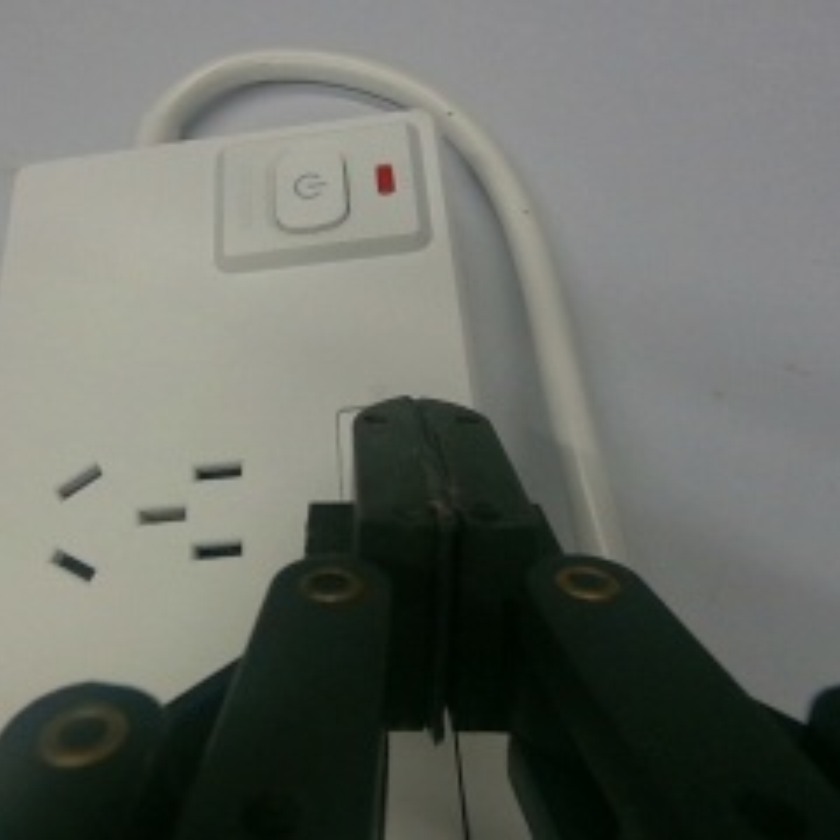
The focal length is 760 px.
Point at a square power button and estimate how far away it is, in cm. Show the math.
Location: (320, 194)
Edge pixels: (219, 210), (420, 185)
Size in pixels = √((420 − 219)² + (210 − 185)²) = 203 px
Physical size ≈ 3.7 cm
Distance = focal length × physical size ÷ size in pixels = 760 × 3.7 ÷ 203 = 13.9 cm
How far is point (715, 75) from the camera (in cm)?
17.0
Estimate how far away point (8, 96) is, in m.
0.196
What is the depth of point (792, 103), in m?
0.164
